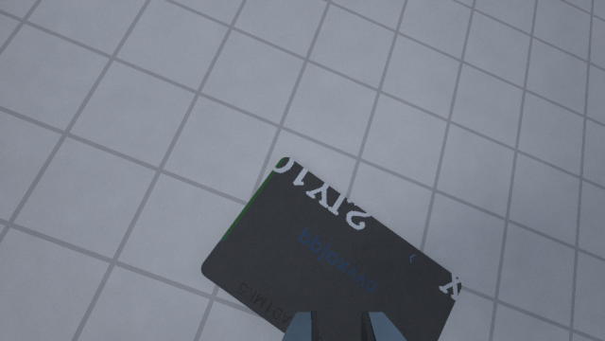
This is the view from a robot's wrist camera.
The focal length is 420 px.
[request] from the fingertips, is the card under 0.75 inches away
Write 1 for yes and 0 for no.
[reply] 0
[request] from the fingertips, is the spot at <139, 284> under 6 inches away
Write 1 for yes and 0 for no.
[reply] 1
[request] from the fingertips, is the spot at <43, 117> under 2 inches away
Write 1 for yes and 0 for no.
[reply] 0
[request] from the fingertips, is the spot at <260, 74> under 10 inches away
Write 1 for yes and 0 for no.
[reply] 1
